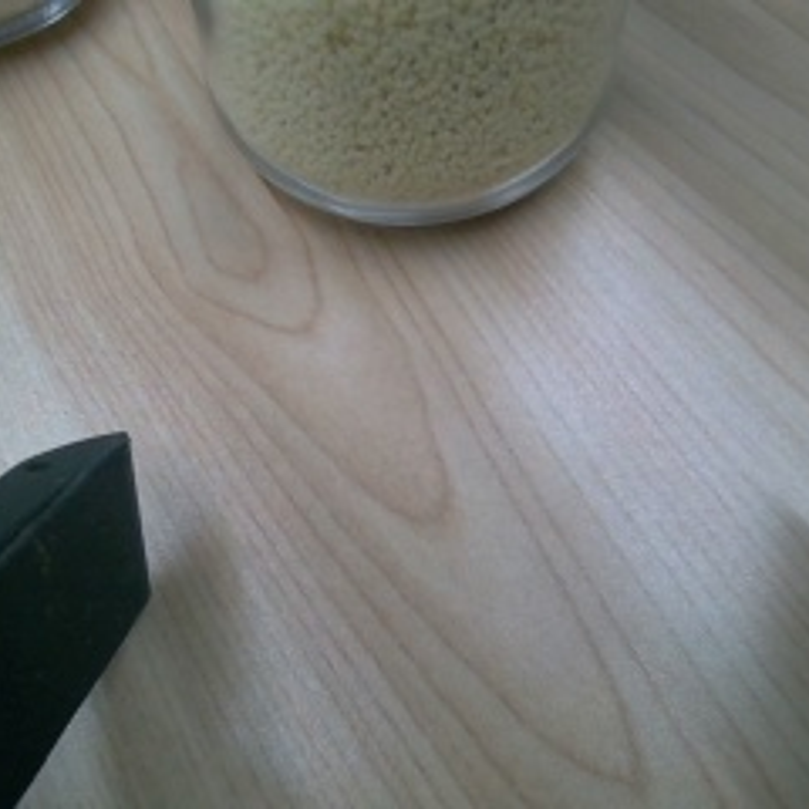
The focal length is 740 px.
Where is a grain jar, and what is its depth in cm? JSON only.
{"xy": [412, 89], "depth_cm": 8.1}
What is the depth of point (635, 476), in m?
0.09
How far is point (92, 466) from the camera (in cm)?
6.2
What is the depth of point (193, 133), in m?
0.11
